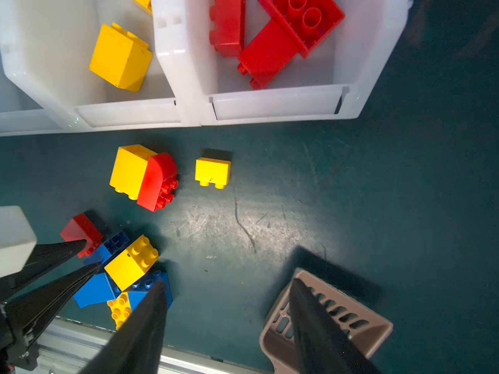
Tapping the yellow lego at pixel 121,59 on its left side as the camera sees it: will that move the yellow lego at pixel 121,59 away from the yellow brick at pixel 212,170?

no

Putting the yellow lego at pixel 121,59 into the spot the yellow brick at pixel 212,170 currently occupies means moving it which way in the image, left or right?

right

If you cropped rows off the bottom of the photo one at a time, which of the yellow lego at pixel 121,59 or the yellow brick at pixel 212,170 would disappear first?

the yellow brick

